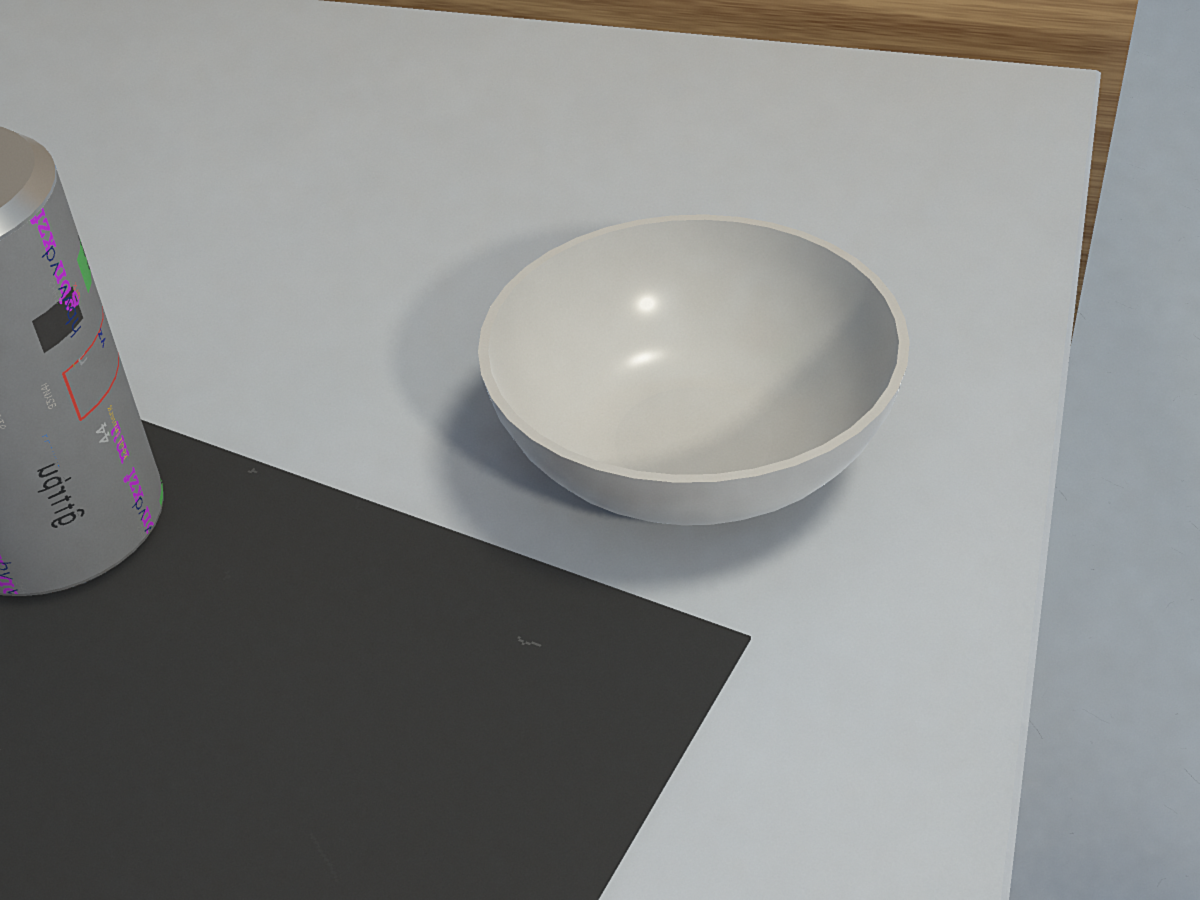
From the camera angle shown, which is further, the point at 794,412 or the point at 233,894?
the point at 794,412

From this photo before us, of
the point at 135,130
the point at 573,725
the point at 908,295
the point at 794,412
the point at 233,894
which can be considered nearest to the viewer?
the point at 233,894

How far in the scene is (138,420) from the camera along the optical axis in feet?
1.474

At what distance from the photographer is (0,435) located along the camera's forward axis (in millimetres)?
403

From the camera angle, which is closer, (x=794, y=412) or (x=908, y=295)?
(x=794, y=412)

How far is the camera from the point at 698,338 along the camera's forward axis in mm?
505

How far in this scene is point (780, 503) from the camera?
0.424 metres

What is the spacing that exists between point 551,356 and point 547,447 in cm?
7.5

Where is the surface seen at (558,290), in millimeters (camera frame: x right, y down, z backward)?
(-13, -51, -490)

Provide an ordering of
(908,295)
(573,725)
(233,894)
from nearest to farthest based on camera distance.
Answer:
(233,894) → (573,725) → (908,295)

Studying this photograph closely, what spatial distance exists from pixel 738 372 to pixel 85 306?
0.204 metres

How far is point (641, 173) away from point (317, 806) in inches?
11.93

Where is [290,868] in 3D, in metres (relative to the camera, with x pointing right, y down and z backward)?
(-0.075, 0.102, -0.375)

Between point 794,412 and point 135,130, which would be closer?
point 794,412

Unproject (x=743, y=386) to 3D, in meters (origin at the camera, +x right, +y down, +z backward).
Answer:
(0.046, -0.020, -0.495)

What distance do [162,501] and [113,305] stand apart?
0.118 meters

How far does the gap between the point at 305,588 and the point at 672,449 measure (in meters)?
0.119

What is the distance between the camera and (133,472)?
44.4 cm

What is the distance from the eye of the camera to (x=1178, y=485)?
61.77 inches

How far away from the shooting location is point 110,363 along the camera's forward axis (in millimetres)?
426

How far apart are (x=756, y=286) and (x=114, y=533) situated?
21.3 centimetres

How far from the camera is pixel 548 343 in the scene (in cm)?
48.8

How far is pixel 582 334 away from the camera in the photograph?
0.497m
